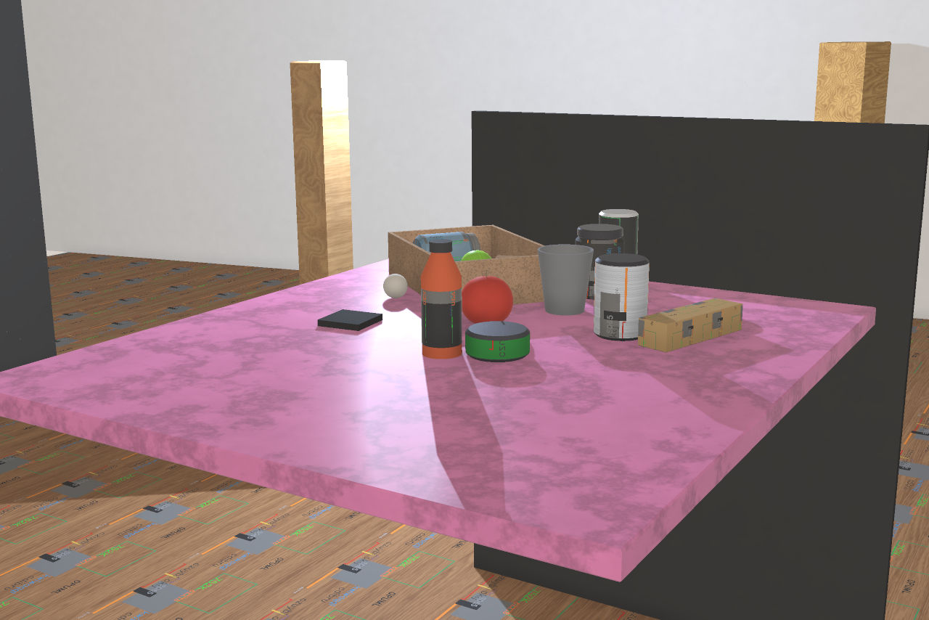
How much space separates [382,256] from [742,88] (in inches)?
77.62

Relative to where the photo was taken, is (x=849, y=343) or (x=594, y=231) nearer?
(x=849, y=343)

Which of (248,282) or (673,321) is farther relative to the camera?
(248,282)

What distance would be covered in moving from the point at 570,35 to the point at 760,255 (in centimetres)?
322.0

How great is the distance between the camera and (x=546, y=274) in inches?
64.47

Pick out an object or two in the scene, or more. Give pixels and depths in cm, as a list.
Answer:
- tile (350, 319): 159.2 cm
- ball (395, 285): 174.2 cm

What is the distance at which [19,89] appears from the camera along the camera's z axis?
3.969 meters

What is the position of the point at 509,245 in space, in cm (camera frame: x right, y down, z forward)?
(7.9, -11.4, 191.6)

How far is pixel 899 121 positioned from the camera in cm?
460.6

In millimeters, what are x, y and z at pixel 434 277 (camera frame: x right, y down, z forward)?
(-39, -41, 1403)

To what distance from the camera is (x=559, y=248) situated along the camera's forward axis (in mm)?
1690

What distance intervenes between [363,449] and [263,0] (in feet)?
15.958

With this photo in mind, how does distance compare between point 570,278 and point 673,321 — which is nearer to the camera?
point 673,321

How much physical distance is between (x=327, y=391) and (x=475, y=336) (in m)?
0.219

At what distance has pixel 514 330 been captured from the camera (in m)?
1.427

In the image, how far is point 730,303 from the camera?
60.82 inches

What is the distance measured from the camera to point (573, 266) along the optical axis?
1.619 m

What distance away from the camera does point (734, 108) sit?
484.1 centimetres
